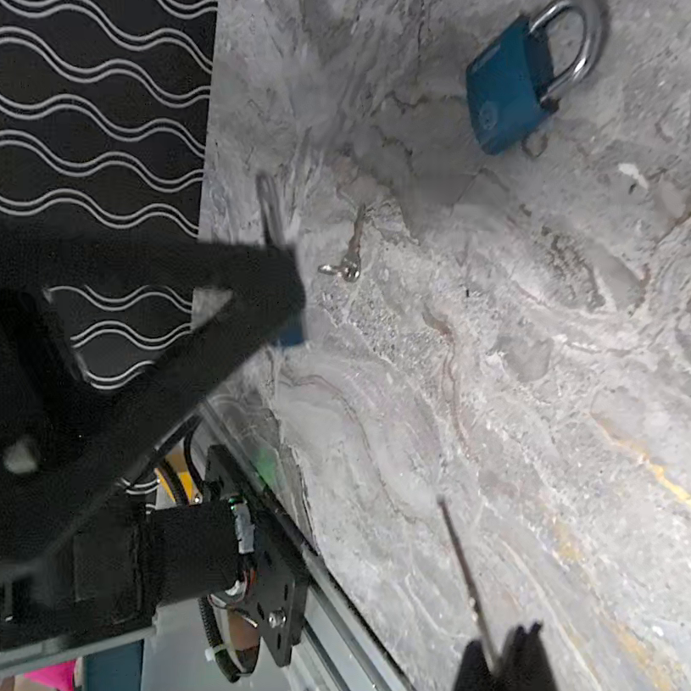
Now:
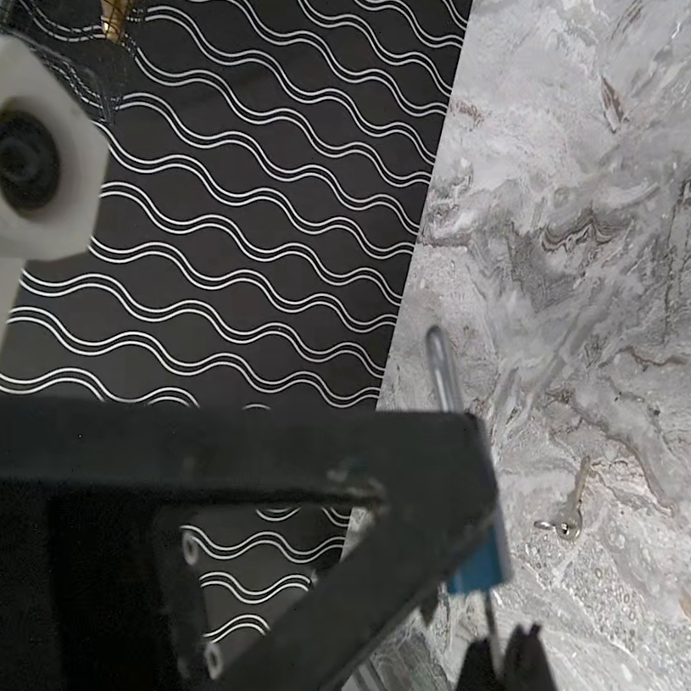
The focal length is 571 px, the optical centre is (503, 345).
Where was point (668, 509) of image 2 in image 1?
[417, 239]
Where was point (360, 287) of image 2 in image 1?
[165, 52]
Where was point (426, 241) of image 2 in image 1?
out of view
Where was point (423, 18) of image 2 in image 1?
out of view
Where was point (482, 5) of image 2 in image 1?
out of view
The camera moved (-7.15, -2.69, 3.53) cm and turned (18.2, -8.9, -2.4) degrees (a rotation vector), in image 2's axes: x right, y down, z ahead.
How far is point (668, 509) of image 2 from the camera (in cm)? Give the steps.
In image 1: (417, 239)
Lens distortion: small, but non-square pixels can throw off triangulation
Depth by eye ≈ 25.4 cm
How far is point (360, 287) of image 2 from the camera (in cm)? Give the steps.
In image 1: (165, 52)
Lens distortion: small, but non-square pixels can throw off triangulation
Depth by eye ≈ 64.5 cm
